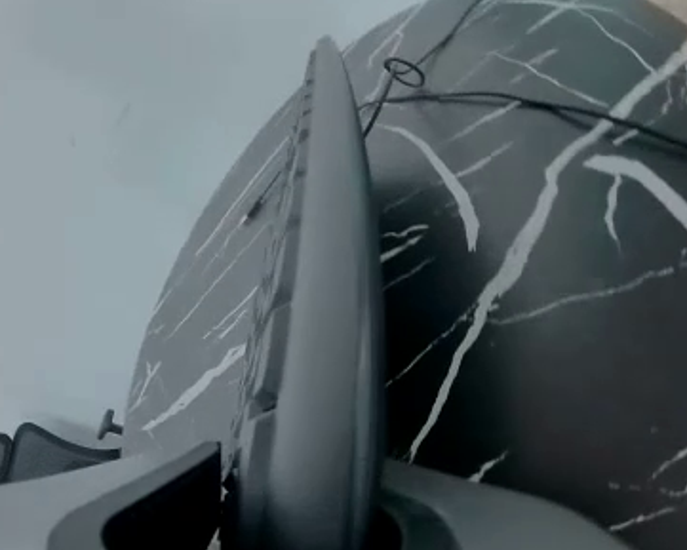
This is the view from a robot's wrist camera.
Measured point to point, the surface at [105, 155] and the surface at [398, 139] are 0.67 m apart.
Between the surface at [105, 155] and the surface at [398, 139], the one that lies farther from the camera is the surface at [105, 155].
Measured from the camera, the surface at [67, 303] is 0.62 m away.
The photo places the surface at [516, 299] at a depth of 0.12 m.
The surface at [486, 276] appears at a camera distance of 0.13 m.
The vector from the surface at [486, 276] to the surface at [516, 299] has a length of 0.02 m.
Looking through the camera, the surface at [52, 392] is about 0.76 m away.
